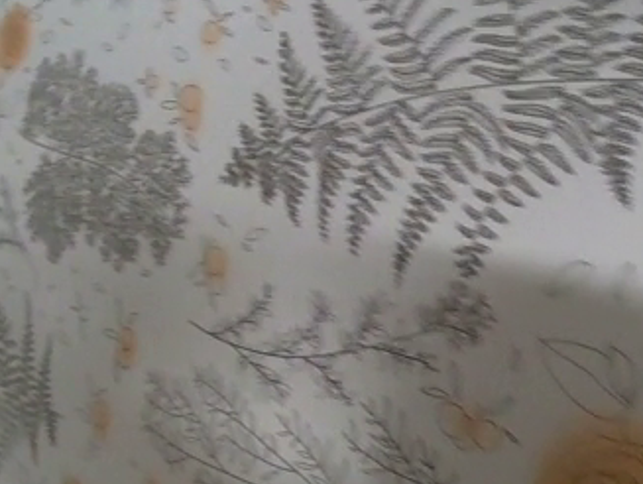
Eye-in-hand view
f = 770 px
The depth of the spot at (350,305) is 0.226 m.
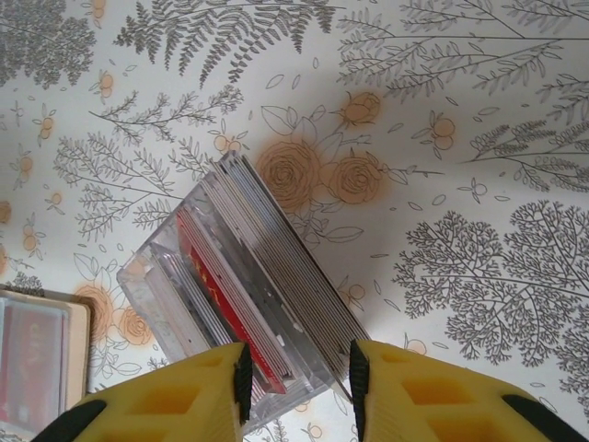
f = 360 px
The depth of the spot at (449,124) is 0.185 m.
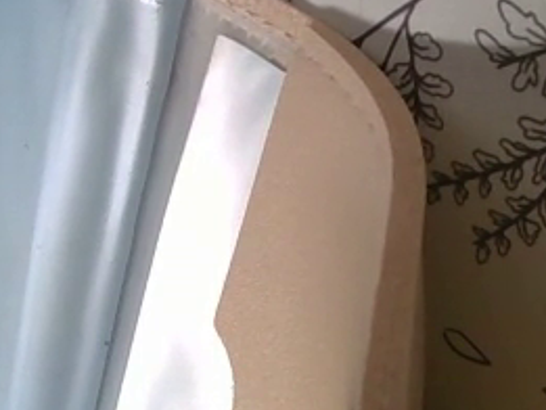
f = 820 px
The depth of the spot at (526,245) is 0.077 m.
